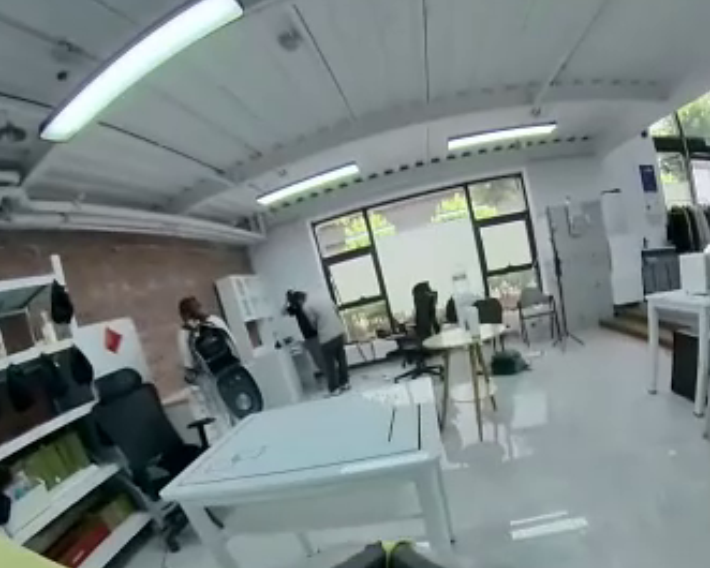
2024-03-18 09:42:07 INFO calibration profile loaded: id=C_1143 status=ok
Q1. The bare table at pixel (x=316, y=453) — depth?
A1. 2.9 feet.

Q2. How far away does the spot at pixel (x=442, y=436) sit from the point where this was shot?
A2. 9.1 feet.

Q3. Find the distance between the spot at pixel (x=472, y=442) and the camera.
A3. 8.1 feet.

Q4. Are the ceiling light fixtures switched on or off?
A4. The ceiling light fixtures are switched on.

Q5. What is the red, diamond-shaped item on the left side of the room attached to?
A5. A white board or panel

Q6. How far off is the spot at pixel (x=438, y=198) from whoever took this picture?
A6. 20.9 feet.

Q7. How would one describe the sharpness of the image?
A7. Soft and somewhat blurry

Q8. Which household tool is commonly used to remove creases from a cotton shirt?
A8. A clothes iron

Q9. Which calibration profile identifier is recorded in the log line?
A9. The recorded calibration profile identifier is C_1143.

